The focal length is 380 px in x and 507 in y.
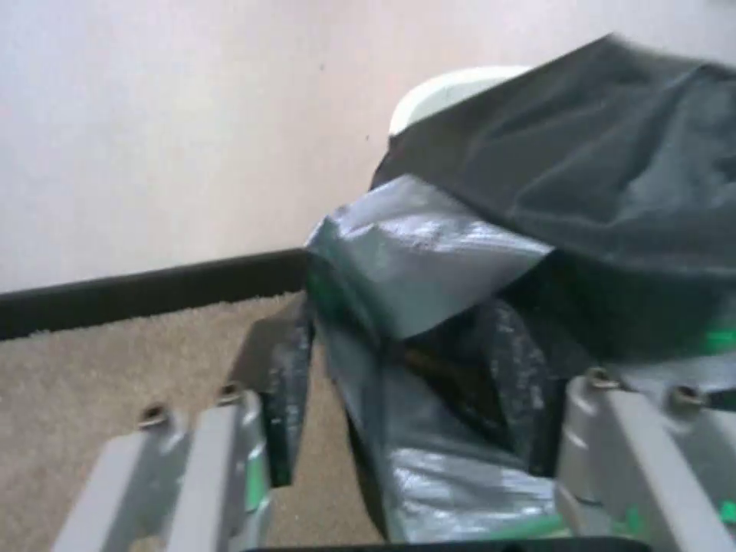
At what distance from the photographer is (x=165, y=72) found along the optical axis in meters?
0.394

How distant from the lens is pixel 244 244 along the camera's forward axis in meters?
0.513

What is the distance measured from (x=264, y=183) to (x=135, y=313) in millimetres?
220

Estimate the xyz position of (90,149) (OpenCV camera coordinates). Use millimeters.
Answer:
(-309, -105, 411)

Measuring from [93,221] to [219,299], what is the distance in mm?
162

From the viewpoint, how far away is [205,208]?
1.563 feet

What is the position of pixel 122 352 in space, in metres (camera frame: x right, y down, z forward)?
(-0.308, 0.071, 0.464)

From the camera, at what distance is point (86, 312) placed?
48.3 cm

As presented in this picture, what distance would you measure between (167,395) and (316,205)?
0.833 feet

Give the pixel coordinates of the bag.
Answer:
(429,254)

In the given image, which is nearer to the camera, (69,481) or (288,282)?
(69,481)

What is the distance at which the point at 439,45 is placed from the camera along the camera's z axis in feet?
1.495

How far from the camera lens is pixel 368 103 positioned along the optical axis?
18.37 inches

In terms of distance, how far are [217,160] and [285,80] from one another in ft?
0.363

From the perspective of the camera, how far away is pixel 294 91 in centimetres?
43.8

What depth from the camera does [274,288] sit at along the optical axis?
53.7cm

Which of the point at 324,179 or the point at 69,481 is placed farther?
the point at 324,179

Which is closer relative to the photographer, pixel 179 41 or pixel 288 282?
pixel 179 41
